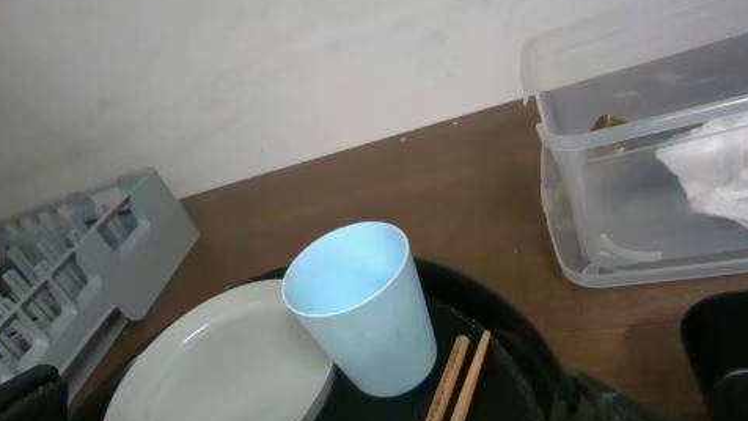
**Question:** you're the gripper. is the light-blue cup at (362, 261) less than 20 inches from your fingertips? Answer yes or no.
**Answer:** yes

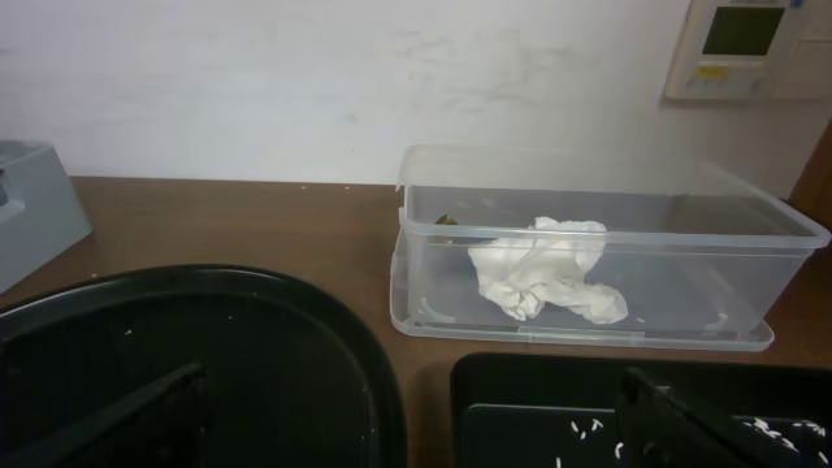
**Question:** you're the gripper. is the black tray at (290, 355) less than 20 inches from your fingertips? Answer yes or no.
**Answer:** yes

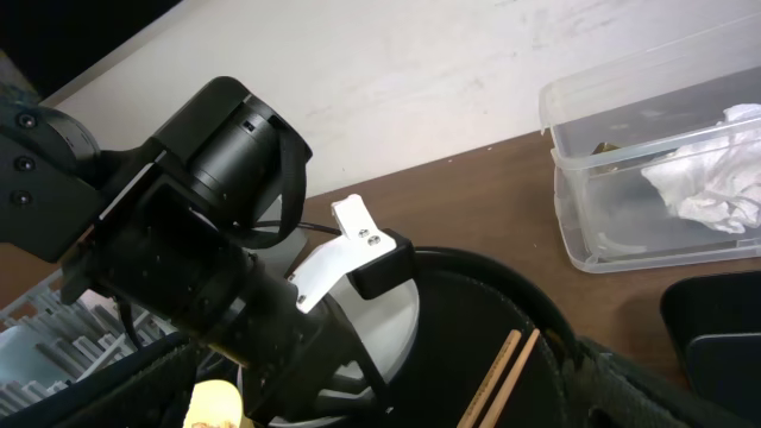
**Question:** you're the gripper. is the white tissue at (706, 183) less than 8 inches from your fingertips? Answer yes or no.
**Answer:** no

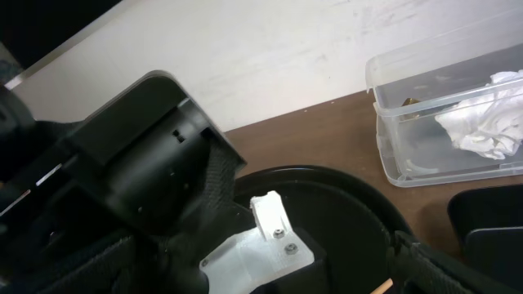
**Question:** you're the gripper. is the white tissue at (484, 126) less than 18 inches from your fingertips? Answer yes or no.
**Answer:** yes

